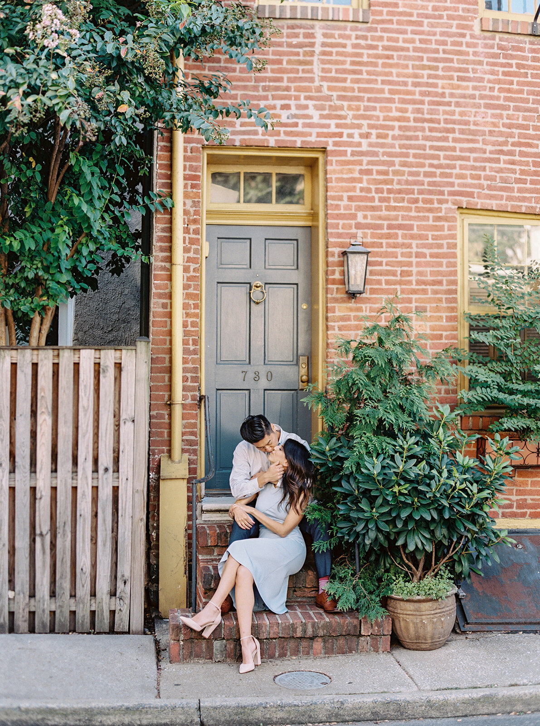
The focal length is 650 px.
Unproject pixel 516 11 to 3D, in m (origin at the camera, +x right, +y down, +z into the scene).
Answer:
(2.28, -3.25, 6.00)

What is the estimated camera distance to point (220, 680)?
396 centimetres

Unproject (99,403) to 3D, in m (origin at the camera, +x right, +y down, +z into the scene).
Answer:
(-1.24, 0.29, 4.70)

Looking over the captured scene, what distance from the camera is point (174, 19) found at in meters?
4.57

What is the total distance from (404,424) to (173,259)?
227 centimetres

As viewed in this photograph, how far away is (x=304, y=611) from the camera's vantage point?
4523 mm

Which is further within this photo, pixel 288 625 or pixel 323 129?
pixel 323 129

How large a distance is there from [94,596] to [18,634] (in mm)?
543

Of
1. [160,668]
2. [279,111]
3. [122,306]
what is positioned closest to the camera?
[160,668]

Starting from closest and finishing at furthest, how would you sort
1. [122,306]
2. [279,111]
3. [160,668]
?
[160,668] < [279,111] < [122,306]

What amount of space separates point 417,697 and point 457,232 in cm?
376

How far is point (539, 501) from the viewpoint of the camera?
5.70 meters

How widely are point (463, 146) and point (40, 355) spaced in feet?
13.1

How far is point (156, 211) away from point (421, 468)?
2.94m

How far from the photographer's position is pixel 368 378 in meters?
4.83

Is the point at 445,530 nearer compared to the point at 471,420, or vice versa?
the point at 445,530

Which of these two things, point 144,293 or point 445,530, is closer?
point 445,530

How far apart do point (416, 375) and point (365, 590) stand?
1837mm

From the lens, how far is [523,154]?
19.2 feet

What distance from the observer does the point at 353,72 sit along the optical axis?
5633 mm

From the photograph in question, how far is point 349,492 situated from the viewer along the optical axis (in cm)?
450

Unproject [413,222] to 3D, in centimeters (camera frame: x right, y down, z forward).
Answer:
(126, -123, 568)

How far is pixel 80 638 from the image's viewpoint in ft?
14.5
